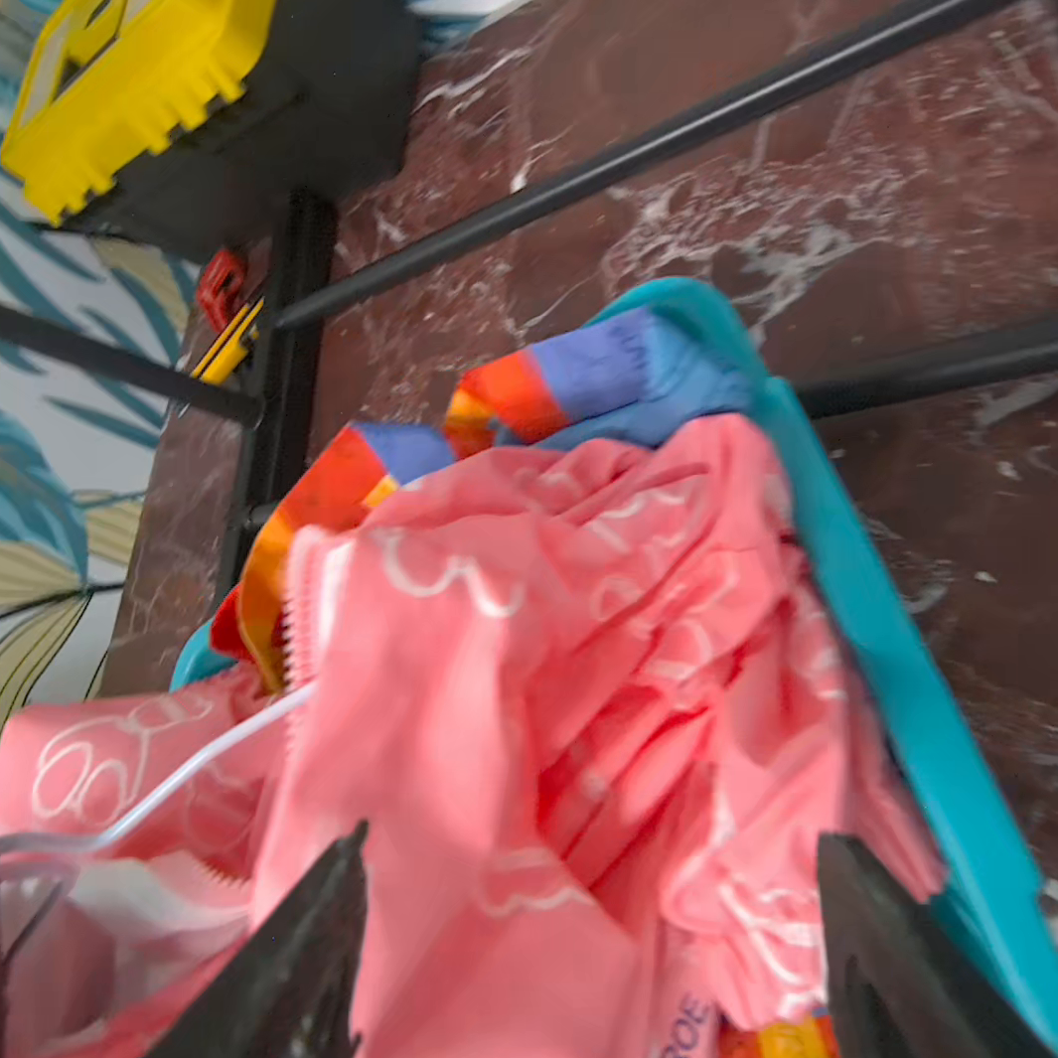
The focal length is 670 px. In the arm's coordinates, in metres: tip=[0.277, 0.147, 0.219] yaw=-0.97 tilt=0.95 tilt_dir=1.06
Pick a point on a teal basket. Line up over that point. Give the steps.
Teal basket: pixel (985, 906)
Going straight down, the gripper lands at: (765, 827)
Error right in the image ≈ 0.039 m
Error up in the image ≈ -0.015 m
Image right, in the arm's axes = (cos(yaw), sin(yaw)) = (cos(-0.97), sin(-0.97)) = (0.565, -0.825)
Image up, in the arm's axes = (-sin(yaw), cos(yaw)) = (0.825, 0.565)
Move = error right * image right + error up * image up = 0.039 * (0.565, -0.825) + (-0.015) * (0.825, 0.565) = (0.010, -0.041) m
Goal = tip + move = (0.277, 0.147) + (0.010, -0.041) = (0.287, 0.106) m
Distance to move = sqrt(0.010^2 + (-0.041)^2) = 0.042 m
Lined up before the move (within 0.02 m)? 0.042 >= 0.02, so no
